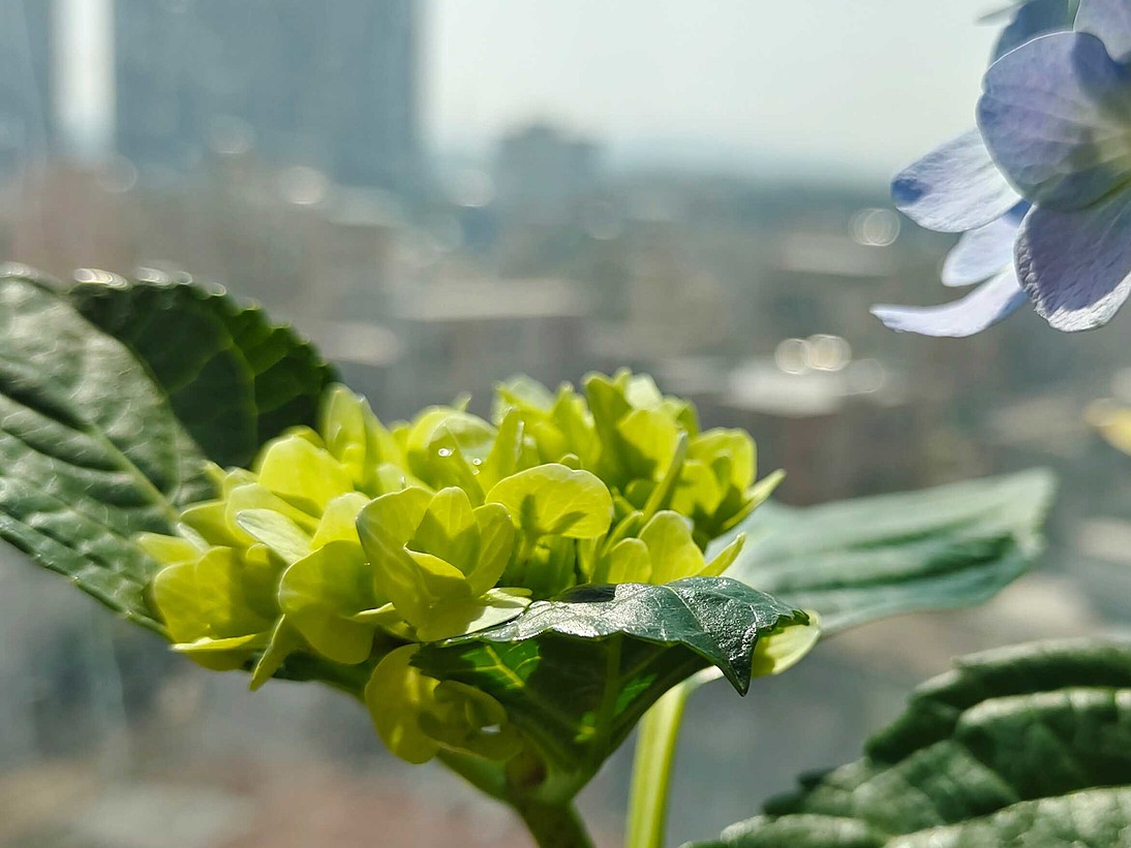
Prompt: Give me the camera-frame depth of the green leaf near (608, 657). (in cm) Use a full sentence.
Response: From where the picture was taken, the green leaf near (608, 657) is about 18.0 cm away.

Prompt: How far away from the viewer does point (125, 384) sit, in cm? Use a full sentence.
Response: The z-distance from the camera to point (125, 384) is 22.3 cm.

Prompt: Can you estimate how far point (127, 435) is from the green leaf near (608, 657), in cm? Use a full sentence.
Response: The green leaf near (608, 657) and point (127, 435) sit about 7.5 cm from each other.

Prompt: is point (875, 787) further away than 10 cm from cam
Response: yes

